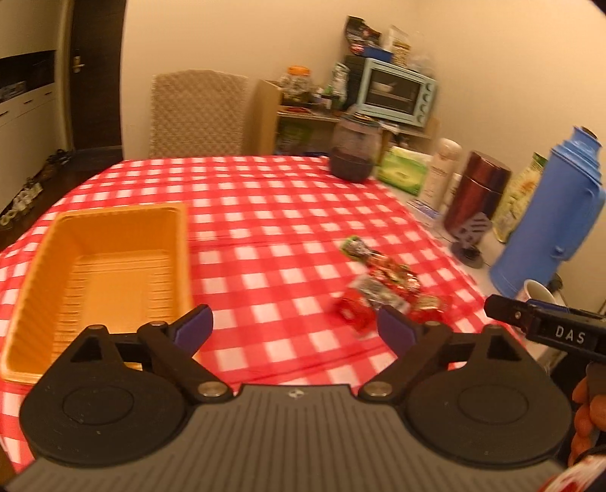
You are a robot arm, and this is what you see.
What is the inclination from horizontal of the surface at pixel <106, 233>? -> 76 degrees
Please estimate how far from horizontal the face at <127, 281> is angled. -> 0 degrees
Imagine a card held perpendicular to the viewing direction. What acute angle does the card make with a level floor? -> 53 degrees
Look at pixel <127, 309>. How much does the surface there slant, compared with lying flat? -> 1 degree
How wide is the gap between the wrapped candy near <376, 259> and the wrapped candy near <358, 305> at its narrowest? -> 1.5 inches
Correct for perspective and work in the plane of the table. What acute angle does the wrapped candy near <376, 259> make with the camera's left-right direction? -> 24 degrees
